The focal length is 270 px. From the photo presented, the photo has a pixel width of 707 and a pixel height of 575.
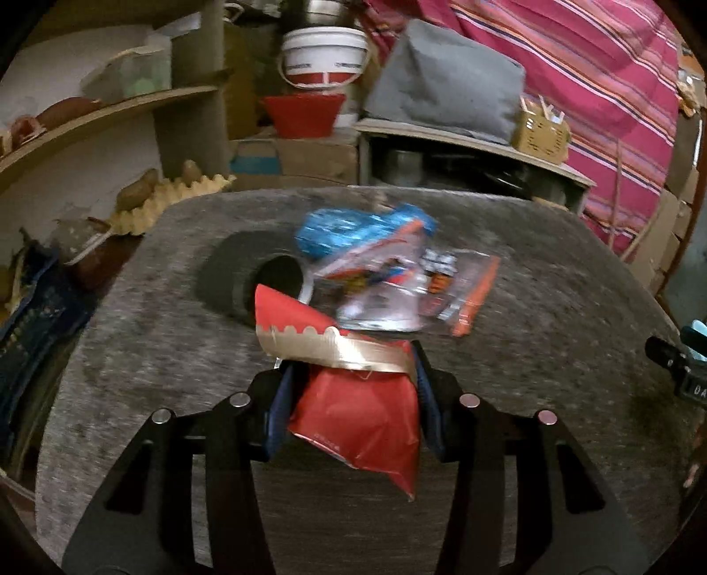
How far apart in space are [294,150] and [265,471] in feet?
2.14

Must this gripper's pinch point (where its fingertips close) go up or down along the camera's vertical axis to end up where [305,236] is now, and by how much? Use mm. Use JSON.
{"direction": "up", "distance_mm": 76}

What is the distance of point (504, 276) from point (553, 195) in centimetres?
73.4

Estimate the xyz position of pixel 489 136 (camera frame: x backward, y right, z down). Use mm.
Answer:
(-658, 403, -433)

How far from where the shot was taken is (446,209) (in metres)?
0.34

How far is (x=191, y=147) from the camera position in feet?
1.93

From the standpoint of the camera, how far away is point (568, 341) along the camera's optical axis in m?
0.18

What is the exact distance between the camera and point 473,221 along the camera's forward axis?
32.9cm

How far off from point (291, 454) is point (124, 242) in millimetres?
590

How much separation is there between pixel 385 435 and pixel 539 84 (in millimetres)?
1270

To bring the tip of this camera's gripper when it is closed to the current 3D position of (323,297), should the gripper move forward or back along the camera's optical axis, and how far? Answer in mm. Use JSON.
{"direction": "forward", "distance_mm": 87}

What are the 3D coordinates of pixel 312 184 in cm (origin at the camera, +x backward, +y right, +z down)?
(-63.9, -10.2, -24.0)

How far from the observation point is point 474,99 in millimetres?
601

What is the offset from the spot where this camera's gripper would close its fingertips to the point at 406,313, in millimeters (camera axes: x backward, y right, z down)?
(-60, 37, -13)

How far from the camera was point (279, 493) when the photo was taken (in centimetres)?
10.5

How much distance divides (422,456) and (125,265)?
13.76 inches

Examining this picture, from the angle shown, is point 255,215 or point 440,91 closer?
point 255,215

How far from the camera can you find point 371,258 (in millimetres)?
185

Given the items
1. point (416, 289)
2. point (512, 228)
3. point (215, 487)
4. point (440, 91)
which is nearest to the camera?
point (215, 487)

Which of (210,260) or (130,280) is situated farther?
(130,280)

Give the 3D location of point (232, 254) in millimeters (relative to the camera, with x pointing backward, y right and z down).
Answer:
(-182, -87, -20)

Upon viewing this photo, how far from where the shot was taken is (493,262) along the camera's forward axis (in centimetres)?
18.6

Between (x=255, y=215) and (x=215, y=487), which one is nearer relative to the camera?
(x=215, y=487)

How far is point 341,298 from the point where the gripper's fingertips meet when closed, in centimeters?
9.1

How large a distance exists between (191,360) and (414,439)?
0.16 metres

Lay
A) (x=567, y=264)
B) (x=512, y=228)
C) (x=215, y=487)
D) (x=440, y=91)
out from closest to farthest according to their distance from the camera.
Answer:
1. (x=215, y=487)
2. (x=567, y=264)
3. (x=512, y=228)
4. (x=440, y=91)

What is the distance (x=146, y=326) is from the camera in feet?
0.58
